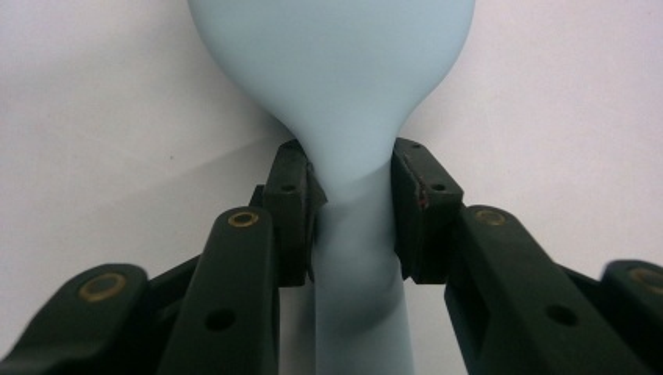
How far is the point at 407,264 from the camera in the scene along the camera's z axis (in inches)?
3.29

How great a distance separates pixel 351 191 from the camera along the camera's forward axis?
8.8 cm

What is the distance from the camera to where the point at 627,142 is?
0.129 metres

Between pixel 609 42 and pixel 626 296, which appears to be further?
pixel 609 42

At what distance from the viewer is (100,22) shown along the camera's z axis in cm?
10.3

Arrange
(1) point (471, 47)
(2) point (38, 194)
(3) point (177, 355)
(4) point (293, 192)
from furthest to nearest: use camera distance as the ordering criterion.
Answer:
(1) point (471, 47)
(2) point (38, 194)
(4) point (293, 192)
(3) point (177, 355)

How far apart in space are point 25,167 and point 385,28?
108mm

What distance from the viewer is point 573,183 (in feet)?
0.411

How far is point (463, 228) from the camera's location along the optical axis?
0.071 metres

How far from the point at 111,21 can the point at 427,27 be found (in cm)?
9.4

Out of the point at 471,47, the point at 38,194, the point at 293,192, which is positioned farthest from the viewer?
the point at 471,47

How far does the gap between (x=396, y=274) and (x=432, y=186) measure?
0.026m

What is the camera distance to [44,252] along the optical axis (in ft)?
0.323

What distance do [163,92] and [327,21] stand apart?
0.059m

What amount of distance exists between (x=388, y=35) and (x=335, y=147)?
2.9cm

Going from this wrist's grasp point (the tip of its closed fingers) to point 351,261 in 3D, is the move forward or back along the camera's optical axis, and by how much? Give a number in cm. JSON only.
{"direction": "back", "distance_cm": 2.2}

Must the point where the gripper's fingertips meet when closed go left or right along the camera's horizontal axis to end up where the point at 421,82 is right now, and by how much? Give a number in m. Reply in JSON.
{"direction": "right", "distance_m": 0.017}

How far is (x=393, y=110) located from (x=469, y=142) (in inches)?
1.94

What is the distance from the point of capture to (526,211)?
0.400ft

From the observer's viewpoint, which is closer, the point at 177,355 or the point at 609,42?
the point at 177,355

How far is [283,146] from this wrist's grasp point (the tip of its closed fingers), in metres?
0.022

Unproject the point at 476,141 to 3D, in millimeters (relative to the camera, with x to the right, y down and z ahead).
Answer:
(51, -16, 120)

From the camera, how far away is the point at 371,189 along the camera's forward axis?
0.089 metres

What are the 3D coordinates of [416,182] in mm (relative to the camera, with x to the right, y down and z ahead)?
(20, -1, 79)

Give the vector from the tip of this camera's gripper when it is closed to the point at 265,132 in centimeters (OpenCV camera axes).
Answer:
(-2.6, -1.3, 0.1)

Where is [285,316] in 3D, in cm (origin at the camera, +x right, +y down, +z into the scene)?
(-1.5, 4.1, 10.8)

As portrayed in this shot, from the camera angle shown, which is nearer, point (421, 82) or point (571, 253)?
point (421, 82)
